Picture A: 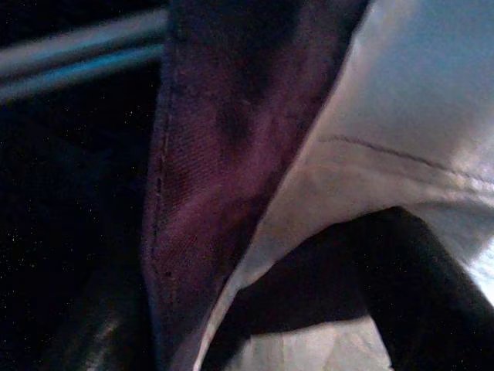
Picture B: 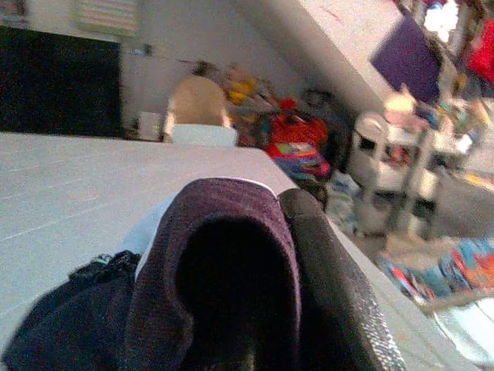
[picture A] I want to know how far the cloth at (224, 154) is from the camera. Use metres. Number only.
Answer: 0.062
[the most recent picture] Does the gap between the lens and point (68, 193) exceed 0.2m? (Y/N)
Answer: Y
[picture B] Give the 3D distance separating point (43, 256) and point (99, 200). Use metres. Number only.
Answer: 0.159
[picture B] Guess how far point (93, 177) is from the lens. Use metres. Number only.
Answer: 0.564
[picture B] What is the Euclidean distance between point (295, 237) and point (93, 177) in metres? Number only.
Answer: 0.570
